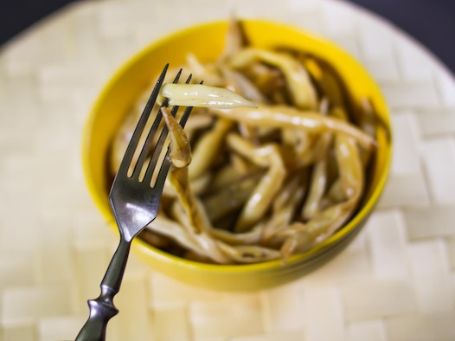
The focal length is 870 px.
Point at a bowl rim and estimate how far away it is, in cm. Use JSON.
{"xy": [258, 265], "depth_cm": 35.9}
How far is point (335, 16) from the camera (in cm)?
50.1
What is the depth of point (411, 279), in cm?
41.5
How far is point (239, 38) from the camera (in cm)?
44.2
